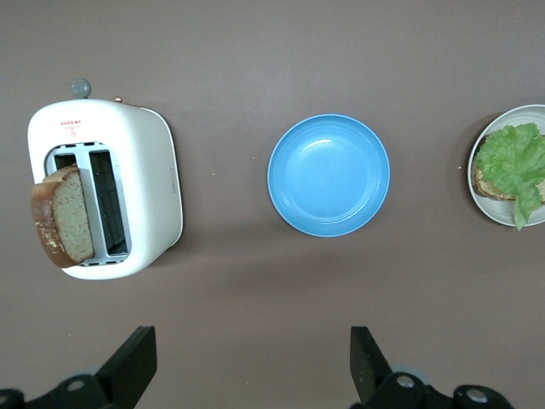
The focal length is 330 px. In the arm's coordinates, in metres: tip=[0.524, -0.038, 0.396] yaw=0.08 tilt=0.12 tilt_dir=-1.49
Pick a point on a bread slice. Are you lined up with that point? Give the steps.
Bread slice: pixel (60, 212)
Spot straight below the gripper: (269, 195)
Offset right in the image ≈ -0.216 m
Offset up in the image ≈ 0.022 m, ignoring height (the point only appears below the landing spot because of the viewpoint)
Image right, in the arm's axes = (cos(yaw), sin(yaw)) = (cos(0.08), sin(0.08)) = (0.997, 0.080)
Image up, in the arm's axes = (-sin(yaw), cos(yaw)) = (-0.080, 0.997)
Move = offset right × image right + offset up × image up = -0.216 × (0.997, 0.080) + 0.022 × (-0.080, 0.997) = (-0.217, 0.005) m
New position = tip + move = (0.524, -0.038) + (-0.217, 0.005) = (0.307, -0.033) m
Distance to move = √((-0.217)² + 0.005²) = 0.217 m
Lined up (within 0.02 m)? 0.217 ≥ 0.02, so no
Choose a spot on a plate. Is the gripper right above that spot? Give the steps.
Plate: pixel (328, 176)
Spot straight below the gripper: (269, 195)
Offset right in the image ≈ 0.100 m
Offset up in the image ≈ 0.031 m
Image right, in the arm's axes = (cos(yaw), sin(yaw)) = (cos(0.08), sin(0.08)) = (0.997, 0.080)
Image up, in the arm's axes = (-sin(yaw), cos(yaw)) = (-0.080, 0.997)
Move = offset right × image right + offset up × image up = 0.100 × (0.997, 0.080) + 0.031 × (-0.080, 0.997) = (0.097, 0.039) m
New position = tip + move = (0.524, -0.038) + (0.097, 0.039) = (0.621, 0.001) m
Distance to move = √(0.097² + 0.039²) = 0.105 m
Lined up (within 0.02 m)? 0.105 ≥ 0.02, so no
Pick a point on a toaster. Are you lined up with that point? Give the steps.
Toaster: pixel (120, 145)
Spot straight below the gripper: (269, 195)
Offset right in the image ≈ -0.169 m
Offset up in the image ≈ 0.091 m
Image right, in the arm's axes = (cos(yaw), sin(yaw)) = (cos(0.08), sin(0.08)) = (0.997, 0.080)
Image up, in the arm's axes = (-sin(yaw), cos(yaw)) = (-0.080, 0.997)
Move = offset right × image right + offset up × image up = -0.169 × (0.997, 0.080) + 0.091 × (-0.080, 0.997) = (-0.176, 0.077) m
New position = tip + move = (0.524, -0.038) + (-0.176, 0.077) = (0.348, 0.039) m
Distance to move = √((-0.176)² + 0.077²) = 0.192 m
Lined up (within 0.02 m)? 0.192 ≥ 0.02, so no
